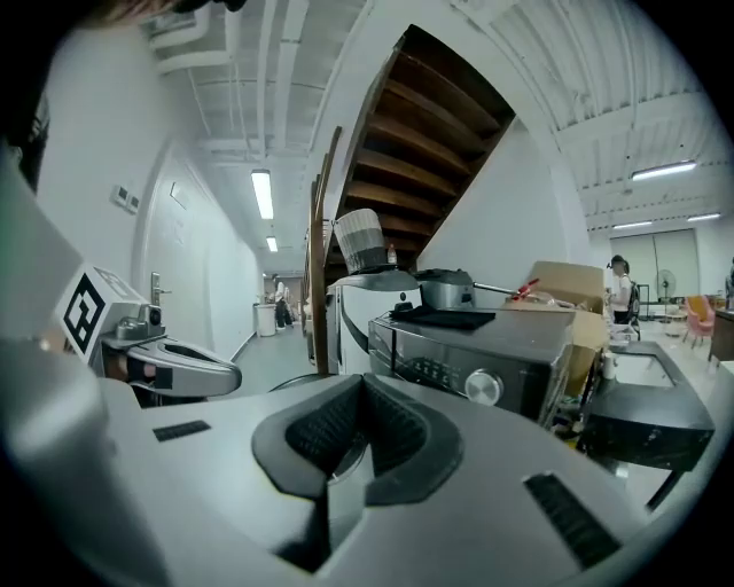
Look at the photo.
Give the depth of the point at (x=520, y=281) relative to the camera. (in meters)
Roughly 1.238 m
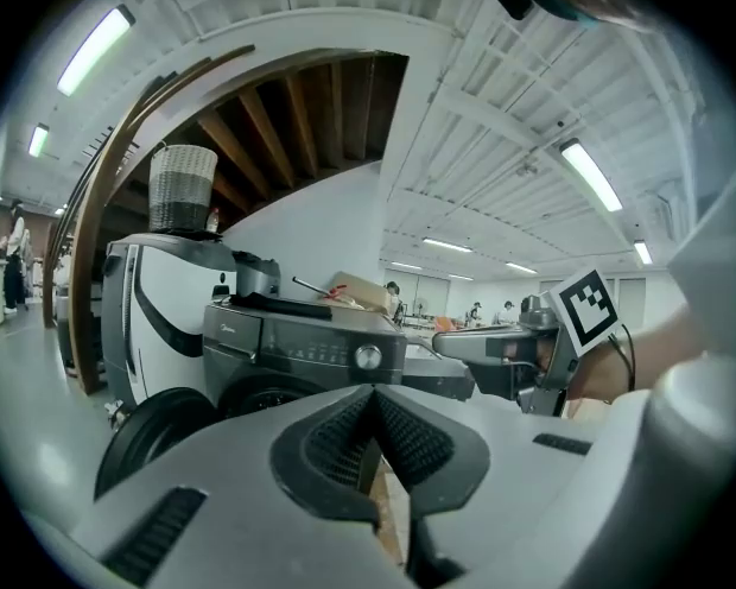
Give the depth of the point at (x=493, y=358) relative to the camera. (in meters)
Roughly 0.154 m
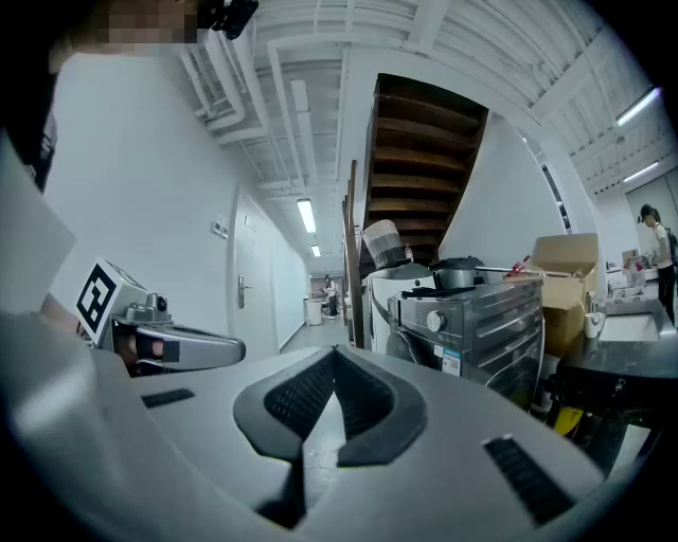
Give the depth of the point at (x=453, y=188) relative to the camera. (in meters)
Roughly 1.556 m
